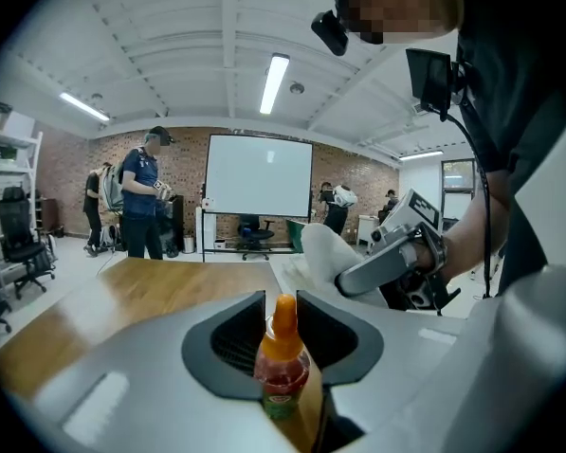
how far away is the surface at (173, 134) from the camera in this shot
Roughly is fine. 2.2 metres
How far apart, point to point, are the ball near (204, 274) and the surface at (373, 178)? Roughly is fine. Not in the image
Compare the depth of the surface at (266, 154) and the surface at (245, 287). Which is farther? The surface at (266, 154)
Give a pixel on the orange cap, and its distance along the optical axis in m. (284, 317), 0.1 metres
